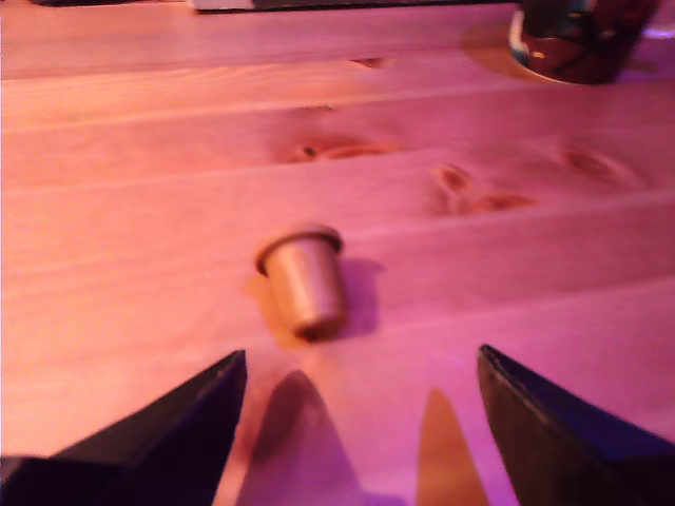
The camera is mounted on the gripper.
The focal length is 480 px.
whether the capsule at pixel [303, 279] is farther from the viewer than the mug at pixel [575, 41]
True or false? False.
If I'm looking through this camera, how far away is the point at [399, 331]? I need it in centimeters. Looks like 16.2 cm.
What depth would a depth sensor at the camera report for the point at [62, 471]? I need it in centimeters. Maybe 6.3 cm.
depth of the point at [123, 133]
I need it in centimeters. Approximately 22.9 cm.
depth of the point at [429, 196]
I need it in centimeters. Roughly 20.9 cm from the viewpoint.
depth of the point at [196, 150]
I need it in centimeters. It's about 22.3 cm away.
